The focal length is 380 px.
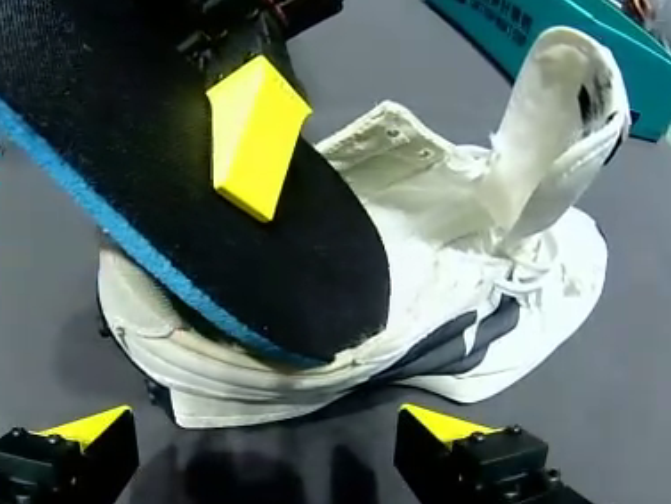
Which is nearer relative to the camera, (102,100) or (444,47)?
(102,100)

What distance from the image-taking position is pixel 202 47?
12.7cm

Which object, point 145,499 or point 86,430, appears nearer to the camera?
point 86,430

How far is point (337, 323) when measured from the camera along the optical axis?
0.375 feet

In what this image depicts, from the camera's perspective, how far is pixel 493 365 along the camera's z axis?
171mm

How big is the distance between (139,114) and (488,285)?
0.132 m

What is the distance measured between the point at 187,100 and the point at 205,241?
0.129 feet

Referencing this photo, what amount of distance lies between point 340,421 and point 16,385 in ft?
0.649

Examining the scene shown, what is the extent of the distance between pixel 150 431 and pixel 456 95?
0.404 m

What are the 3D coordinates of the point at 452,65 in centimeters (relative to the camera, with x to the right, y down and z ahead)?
(15.4, -23.0, 41.3)

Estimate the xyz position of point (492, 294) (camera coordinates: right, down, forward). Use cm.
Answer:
(6.5, 1.6, 14.6)

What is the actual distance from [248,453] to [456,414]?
0.376 feet

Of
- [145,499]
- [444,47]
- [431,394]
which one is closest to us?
[145,499]

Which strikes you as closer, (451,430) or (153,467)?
(451,430)

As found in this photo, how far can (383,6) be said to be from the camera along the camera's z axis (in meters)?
0.514

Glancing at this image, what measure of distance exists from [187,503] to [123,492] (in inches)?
1.40

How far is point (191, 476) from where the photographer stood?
15.4 centimetres

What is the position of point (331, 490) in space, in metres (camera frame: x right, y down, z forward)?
(0.003, 0.117, 0.161)

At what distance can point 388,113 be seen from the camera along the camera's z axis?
0.127 metres

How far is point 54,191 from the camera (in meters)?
0.245

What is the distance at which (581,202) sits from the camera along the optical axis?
0.305 meters

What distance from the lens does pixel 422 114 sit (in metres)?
0.338

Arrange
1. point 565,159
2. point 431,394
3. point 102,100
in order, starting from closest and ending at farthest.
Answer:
point 102,100 < point 565,159 < point 431,394
